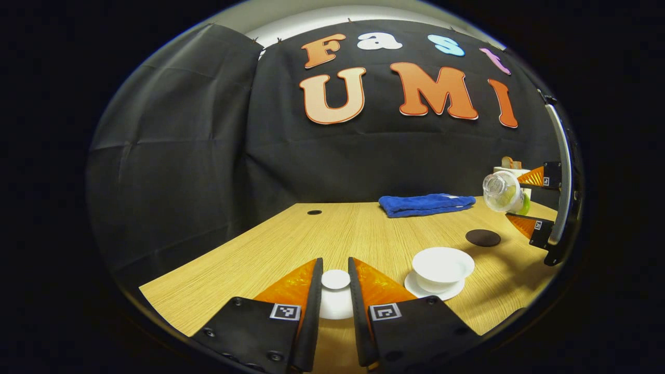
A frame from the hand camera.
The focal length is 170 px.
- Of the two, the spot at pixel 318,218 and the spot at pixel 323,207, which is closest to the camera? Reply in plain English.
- Going with the spot at pixel 318,218.
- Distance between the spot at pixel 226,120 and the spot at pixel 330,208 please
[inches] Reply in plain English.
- Estimated: 26 inches.
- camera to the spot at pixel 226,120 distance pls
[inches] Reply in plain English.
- Maybe 23 inches.
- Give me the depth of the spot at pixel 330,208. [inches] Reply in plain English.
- The camera is 28 inches from the spot at pixel 330,208.
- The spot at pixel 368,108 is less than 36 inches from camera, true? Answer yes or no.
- Yes
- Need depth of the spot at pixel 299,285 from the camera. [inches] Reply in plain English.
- It's 4 inches away.
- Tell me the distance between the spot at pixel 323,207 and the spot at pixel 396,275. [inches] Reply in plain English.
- That's roughly 20 inches.
